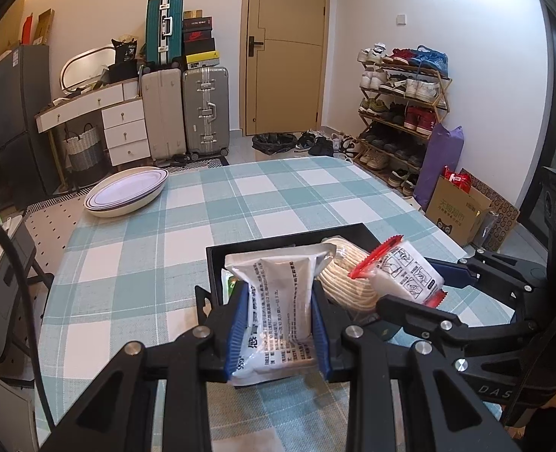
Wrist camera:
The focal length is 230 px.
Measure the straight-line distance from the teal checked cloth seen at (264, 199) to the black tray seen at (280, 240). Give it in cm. 21.4 cm
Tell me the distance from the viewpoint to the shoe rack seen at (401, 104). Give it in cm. 132.0 cm
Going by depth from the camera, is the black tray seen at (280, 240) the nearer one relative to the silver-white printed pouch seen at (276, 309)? No
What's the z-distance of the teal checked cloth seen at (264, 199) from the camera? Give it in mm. 436 mm
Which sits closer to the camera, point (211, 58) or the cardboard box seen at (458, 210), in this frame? The cardboard box seen at (458, 210)
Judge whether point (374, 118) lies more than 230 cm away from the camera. No
